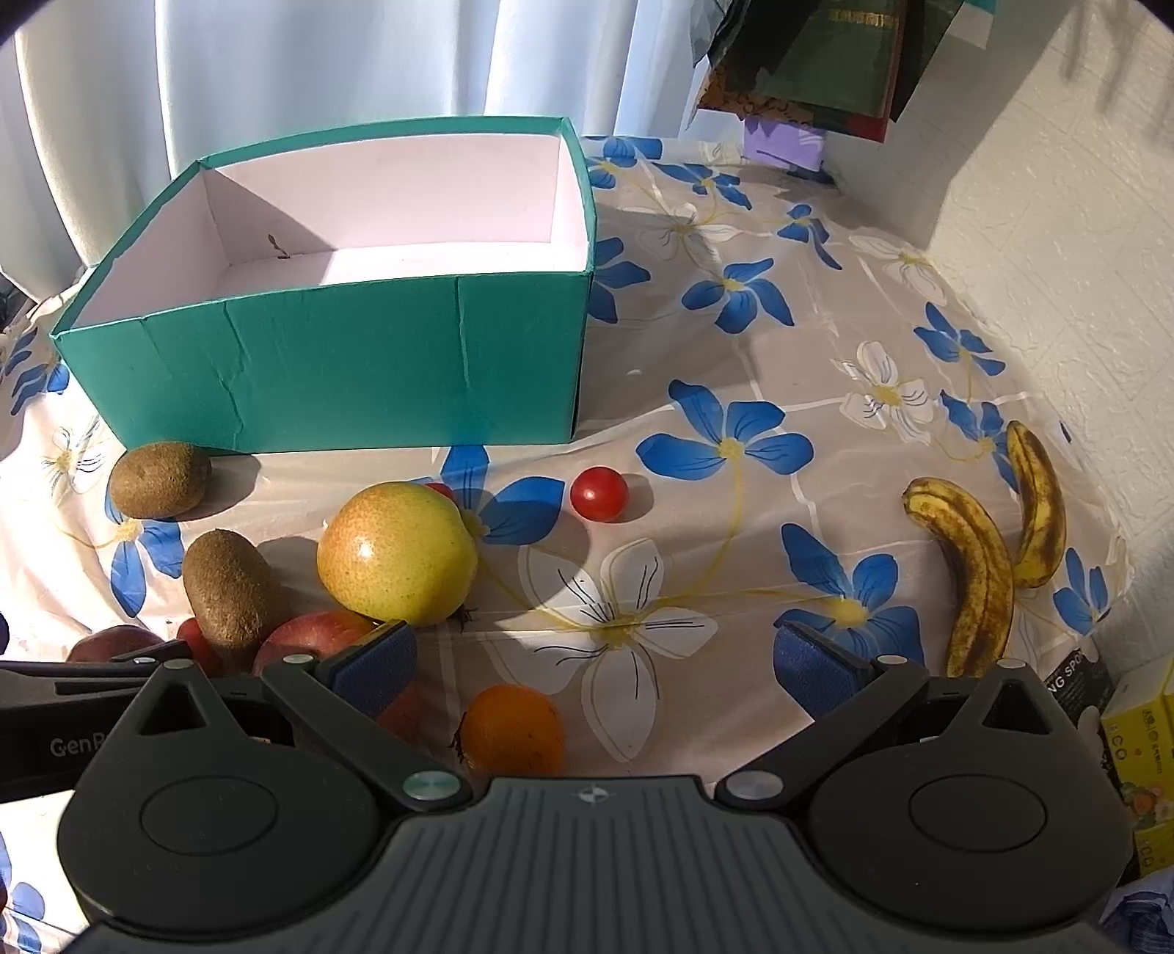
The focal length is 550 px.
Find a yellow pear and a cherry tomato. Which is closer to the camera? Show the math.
Yellow pear: at (397, 552), depth ≈ 18.5 cm
Cherry tomato: at (599, 494), depth ≈ 25.4 cm
Depths: 18.5 < 25.4
Closer: yellow pear
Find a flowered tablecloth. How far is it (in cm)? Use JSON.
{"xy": [734, 382], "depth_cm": 32.8}
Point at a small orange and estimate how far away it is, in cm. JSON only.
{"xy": [511, 727], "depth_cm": 17.9}
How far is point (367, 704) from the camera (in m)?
0.10
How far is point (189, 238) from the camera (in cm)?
28.4
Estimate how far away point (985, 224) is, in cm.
39.0
